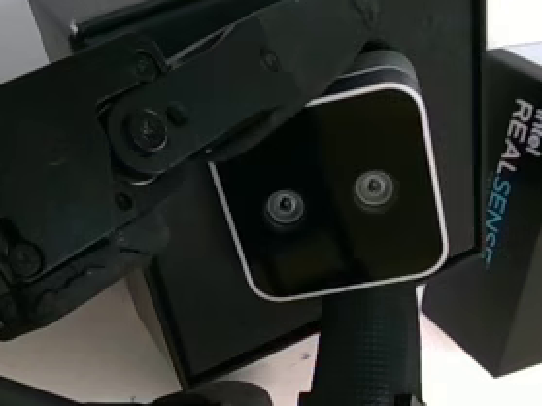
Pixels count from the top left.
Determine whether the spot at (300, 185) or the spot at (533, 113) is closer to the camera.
the spot at (300, 185)

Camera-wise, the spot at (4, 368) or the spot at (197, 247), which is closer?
the spot at (197, 247)

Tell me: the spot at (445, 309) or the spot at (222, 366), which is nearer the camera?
the spot at (222, 366)

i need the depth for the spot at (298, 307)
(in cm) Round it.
approx. 18 cm

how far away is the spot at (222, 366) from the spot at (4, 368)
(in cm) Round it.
approx. 6 cm

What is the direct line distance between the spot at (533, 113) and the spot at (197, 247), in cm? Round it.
approx. 10 cm

